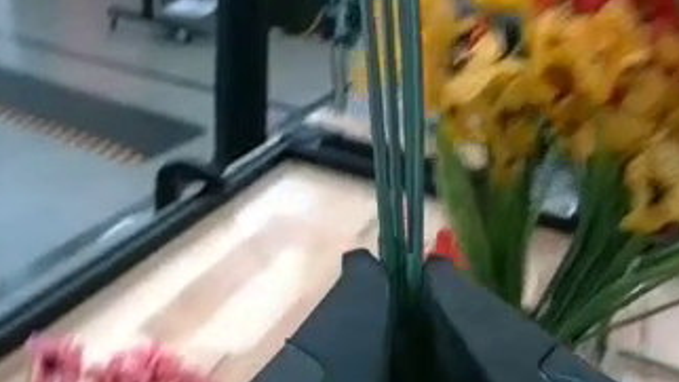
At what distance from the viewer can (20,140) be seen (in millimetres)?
2745

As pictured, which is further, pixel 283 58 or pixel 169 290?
pixel 283 58

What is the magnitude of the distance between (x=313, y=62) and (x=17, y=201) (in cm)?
212.2

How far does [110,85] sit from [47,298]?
308.6 centimetres

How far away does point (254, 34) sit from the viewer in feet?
5.256

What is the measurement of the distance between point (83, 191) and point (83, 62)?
1.475 meters

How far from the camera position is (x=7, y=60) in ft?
11.706

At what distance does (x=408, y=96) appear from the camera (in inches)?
4.23

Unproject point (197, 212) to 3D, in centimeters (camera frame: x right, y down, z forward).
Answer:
(-13.8, 2.0, 66.5)

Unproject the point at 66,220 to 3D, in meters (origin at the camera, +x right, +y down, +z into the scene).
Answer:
(-0.900, 0.096, 2.253)

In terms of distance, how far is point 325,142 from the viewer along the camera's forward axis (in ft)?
2.712

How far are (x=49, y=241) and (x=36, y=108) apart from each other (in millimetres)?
1149

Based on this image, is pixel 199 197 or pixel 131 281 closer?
pixel 131 281

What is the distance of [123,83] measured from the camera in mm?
3447

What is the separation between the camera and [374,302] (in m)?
0.087

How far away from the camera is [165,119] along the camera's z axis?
3.076 m

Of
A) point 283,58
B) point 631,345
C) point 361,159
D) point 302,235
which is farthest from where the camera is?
point 283,58

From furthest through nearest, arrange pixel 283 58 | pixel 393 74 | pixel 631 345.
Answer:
1. pixel 283 58
2. pixel 631 345
3. pixel 393 74

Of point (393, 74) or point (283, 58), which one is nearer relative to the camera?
point (393, 74)

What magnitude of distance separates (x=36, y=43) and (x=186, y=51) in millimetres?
845

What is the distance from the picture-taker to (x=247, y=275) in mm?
590

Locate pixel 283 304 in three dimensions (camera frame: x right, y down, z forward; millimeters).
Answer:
(-45, 92, 558)

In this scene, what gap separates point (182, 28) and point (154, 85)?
0.916 meters
